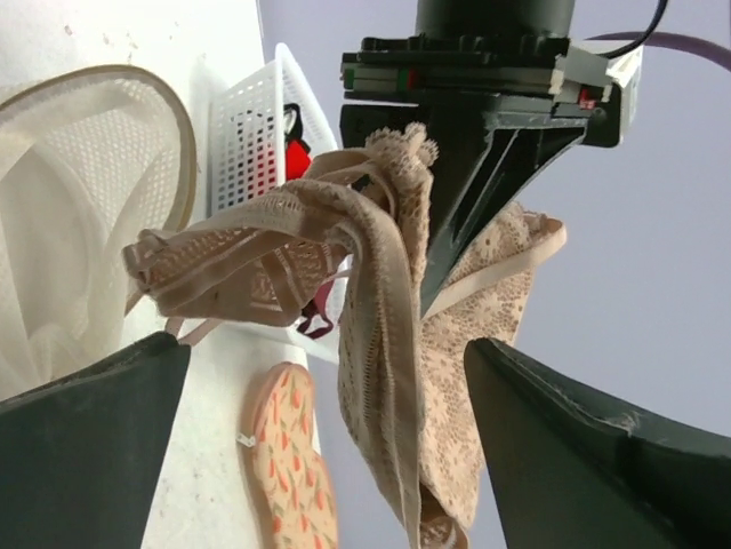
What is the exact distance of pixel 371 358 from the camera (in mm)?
133

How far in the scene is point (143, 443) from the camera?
0.11m

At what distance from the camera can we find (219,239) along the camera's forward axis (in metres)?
0.13

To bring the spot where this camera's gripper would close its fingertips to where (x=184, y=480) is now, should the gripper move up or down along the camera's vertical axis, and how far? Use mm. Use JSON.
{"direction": "down", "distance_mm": 168}

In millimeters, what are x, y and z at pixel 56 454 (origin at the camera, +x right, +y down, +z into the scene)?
(-49, 29, 75)

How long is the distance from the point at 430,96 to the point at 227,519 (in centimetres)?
49.0

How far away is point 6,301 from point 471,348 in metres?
0.22

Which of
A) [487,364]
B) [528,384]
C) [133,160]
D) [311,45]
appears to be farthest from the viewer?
[311,45]

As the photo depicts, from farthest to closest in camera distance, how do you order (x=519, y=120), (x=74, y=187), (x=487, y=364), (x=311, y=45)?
(x=311, y=45) > (x=74, y=187) > (x=519, y=120) > (x=487, y=364)

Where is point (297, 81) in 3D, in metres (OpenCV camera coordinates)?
(-0.087, -0.245, 0.625)

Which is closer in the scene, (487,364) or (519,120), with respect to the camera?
(487,364)

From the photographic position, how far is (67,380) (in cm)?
9.6

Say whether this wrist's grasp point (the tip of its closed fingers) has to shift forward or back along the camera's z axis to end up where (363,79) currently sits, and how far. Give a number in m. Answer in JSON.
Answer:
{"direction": "forward", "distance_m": 0.025}

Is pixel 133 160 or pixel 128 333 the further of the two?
pixel 128 333

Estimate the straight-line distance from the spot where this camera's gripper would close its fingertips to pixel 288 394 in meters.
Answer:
0.53

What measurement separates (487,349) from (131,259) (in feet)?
0.32

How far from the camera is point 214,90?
60.1 cm

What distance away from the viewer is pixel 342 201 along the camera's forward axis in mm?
125

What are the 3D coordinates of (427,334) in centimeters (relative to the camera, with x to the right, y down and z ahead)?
(2.5, 2.4, 20.1)

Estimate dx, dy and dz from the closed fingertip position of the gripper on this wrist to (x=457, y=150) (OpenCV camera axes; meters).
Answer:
(0.042, -0.058, 0.011)

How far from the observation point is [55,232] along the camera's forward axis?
324 millimetres

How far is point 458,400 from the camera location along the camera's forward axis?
0.653 feet

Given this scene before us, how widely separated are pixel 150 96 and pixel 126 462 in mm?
211

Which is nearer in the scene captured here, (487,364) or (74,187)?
(487,364)

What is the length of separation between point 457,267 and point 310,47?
733 mm

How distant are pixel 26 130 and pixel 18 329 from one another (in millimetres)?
96

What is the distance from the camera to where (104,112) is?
25.3 centimetres
